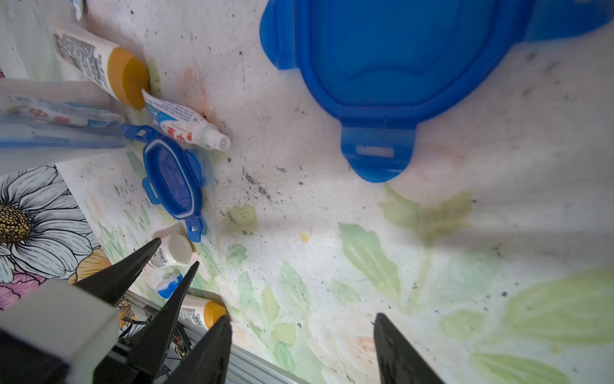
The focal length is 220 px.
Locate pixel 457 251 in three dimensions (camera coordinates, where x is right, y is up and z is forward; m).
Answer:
(0.077, -0.023, 0.106)

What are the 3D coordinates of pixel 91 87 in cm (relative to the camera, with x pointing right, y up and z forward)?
(-22.9, 11.5, 23.4)

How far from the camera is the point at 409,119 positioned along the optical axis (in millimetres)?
91

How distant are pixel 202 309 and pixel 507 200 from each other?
30.9 centimetres

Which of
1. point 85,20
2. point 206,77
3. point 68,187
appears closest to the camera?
point 206,77

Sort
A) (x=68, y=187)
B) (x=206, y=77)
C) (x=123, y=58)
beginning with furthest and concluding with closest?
(x=68, y=187) → (x=123, y=58) → (x=206, y=77)

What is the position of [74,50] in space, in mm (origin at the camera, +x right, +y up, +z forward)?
(-206, 128, 195)

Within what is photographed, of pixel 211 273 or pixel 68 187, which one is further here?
pixel 68 187

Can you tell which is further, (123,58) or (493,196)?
(123,58)

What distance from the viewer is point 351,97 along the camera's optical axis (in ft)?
0.335

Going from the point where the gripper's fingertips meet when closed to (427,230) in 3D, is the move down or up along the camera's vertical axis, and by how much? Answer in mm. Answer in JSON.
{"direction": "up", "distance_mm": 36}

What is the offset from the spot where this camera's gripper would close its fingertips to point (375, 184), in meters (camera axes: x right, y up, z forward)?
(0.039, 0.059, 0.021)

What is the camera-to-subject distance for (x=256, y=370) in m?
0.298

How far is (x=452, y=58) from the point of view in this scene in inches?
3.10

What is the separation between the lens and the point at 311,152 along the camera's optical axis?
0.130 meters

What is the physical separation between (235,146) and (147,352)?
0.150 m

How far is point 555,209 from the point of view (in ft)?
0.267

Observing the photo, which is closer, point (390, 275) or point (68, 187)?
point (390, 275)

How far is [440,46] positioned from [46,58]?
0.506m

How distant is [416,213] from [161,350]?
19.3 cm

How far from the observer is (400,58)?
0.087 meters

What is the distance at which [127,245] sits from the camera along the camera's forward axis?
17.66 inches

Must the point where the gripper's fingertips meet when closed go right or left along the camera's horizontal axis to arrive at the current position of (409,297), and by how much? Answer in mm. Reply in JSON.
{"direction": "right", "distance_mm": 65}

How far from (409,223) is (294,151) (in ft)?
0.254

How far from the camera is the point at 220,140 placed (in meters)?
0.151

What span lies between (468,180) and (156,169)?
26.6cm

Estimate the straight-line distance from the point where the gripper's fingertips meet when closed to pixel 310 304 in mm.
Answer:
96
